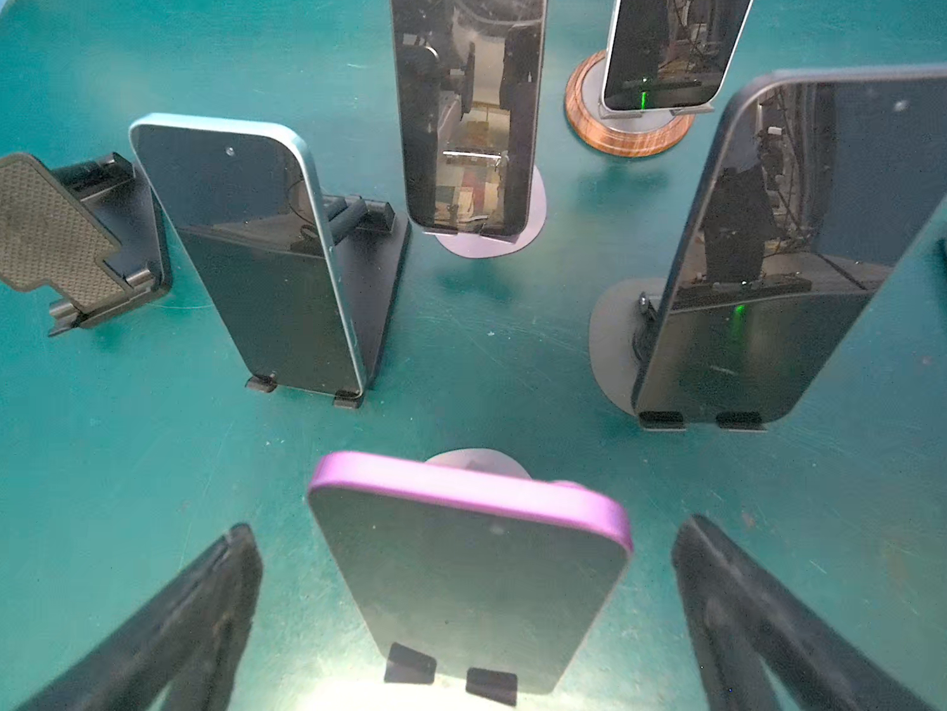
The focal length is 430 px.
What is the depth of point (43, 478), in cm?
26.6
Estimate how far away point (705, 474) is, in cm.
22.9
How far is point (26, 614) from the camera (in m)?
0.24
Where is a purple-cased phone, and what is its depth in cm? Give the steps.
Pixel: (482, 564)
Edge pixels: (333, 556), (608, 596)
Span in the image = sqrt((608 - 333)**2 + (596 - 556)**2) = 278 px
Real span ~ 6.9 cm
Distance = focal length * real span / span in the image = 430 * 6.9 / 278 = 10.7 cm
